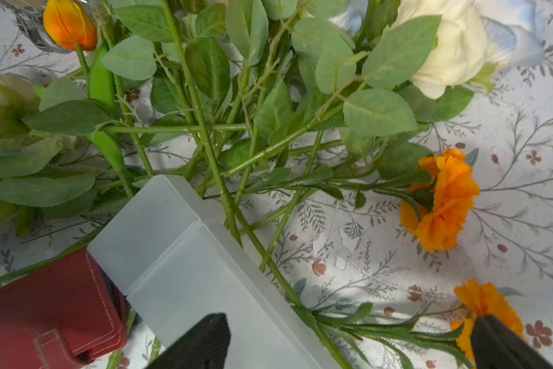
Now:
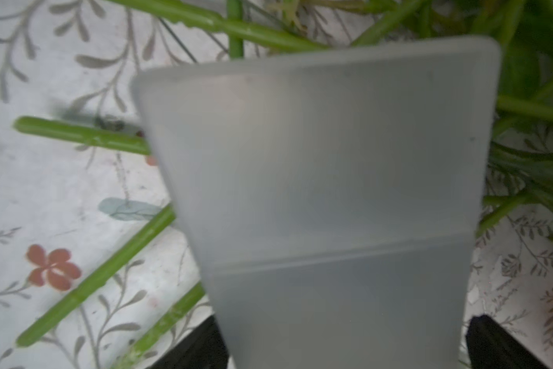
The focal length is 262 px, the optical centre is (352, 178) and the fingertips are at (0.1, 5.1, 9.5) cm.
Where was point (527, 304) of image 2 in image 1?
[388, 246]
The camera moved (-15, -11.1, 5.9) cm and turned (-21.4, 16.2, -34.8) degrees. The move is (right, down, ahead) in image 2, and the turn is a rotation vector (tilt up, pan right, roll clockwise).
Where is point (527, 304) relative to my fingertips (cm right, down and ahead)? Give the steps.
Same point in image 1: (388, 246)
Lens distortion: small
With the camera's turn undone = (388, 246) rotated by (21.4, -16.2, 34.8) degrees = (301, 138)
Shift in x = 301 - 527 = -226 px
Pixels from centre = 301 - 352 = -51 px
Depth = (focal length * move right - pixels from centre * move ahead) / shift = (262 * (-15) - (-51) * 5.9) / (-226) = (-3930 - (-300.9)) / (-226) = -3629.1 / (-226) = 16.1 cm
Right of the camera ~ 10.8 cm
Down from the camera ~ 7.2 cm
Offset = (right, down, depth) - fingertips = (10.8, 7.2, 16.1) - (0.1, 5.1, 9.5) = (10.7, 2.1, 6.6) cm
If I closed now, would that point be between the fingertips? no
